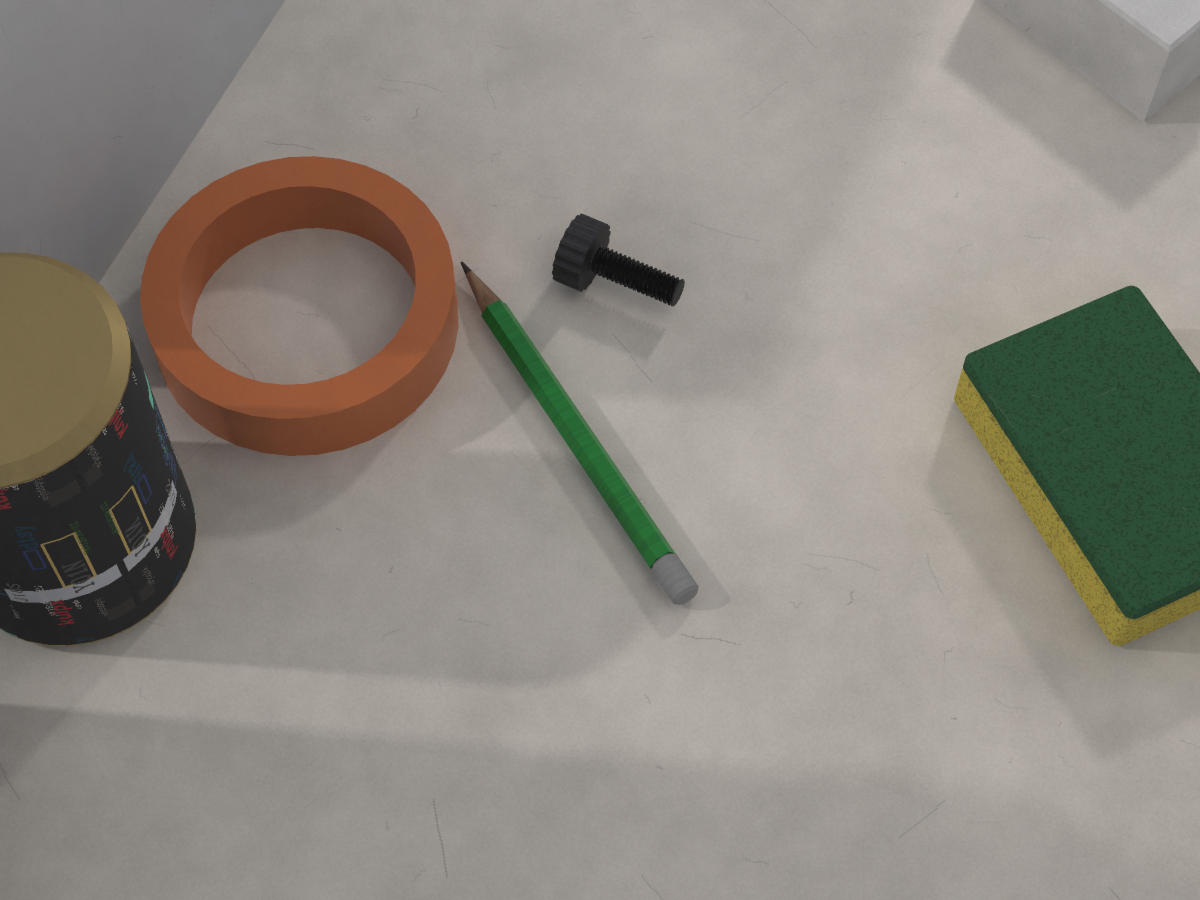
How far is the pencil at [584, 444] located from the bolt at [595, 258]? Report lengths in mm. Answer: 67mm
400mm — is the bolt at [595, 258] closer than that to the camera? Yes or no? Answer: no
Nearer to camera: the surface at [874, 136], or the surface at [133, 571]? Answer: the surface at [133, 571]
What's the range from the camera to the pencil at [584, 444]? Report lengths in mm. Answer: 657mm
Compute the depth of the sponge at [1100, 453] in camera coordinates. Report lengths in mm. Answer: 635mm
